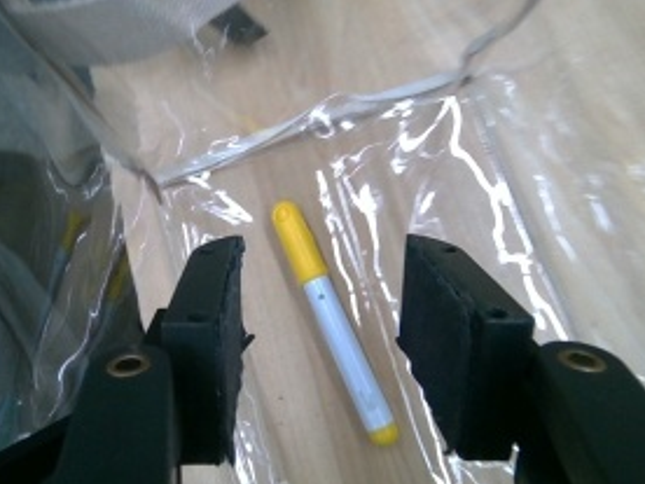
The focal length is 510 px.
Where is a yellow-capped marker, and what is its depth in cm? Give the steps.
Pixel: (333, 326)
Opposite edges: (280, 201), (386, 443)
Size in the image = sqrt((386 - 280)^2 + (443 - 201)^2) = 264 px
Real size: about 13.7 cm
Distance from the camera = focal length * real size / size in the image = 510 * 13.7 / 264 = 26.5 cm
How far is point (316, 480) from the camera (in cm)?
25.6
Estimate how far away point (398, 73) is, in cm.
30.6
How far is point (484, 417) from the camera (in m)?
0.074
